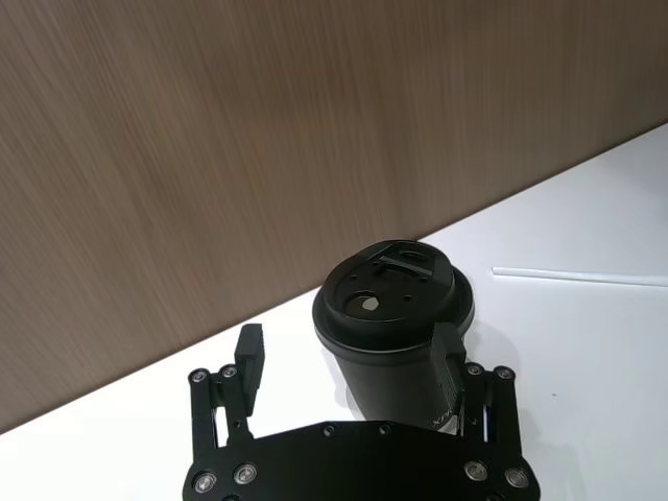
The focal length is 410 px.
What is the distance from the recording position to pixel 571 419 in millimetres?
226

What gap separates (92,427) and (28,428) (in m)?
0.058

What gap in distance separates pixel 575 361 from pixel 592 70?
15.90 inches

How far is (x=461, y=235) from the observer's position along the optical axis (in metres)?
0.448

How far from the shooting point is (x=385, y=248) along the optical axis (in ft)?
0.790

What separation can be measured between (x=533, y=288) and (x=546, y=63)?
28.4 centimetres

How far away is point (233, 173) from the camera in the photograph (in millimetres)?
346

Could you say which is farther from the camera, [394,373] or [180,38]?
[180,38]

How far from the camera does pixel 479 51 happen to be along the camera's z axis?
409mm

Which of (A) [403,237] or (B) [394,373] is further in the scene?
(A) [403,237]

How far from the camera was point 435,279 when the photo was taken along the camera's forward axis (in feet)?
0.694

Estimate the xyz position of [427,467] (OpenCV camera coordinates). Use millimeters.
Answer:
(25, 57, 109)

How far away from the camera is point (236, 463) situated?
11.2 cm

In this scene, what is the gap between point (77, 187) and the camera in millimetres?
298

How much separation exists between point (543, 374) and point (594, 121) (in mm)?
424

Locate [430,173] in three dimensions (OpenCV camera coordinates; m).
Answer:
(0.104, -0.085, 0.440)

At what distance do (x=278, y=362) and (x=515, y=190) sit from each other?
0.361m

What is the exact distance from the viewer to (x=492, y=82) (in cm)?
43.1

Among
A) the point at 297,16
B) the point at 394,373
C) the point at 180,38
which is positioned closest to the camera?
the point at 394,373

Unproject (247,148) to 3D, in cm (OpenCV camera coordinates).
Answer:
(-7.1, -8.7, 34.3)

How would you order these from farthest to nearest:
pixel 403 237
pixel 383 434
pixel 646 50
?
pixel 646 50 → pixel 403 237 → pixel 383 434

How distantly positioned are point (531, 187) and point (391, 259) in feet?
1.193
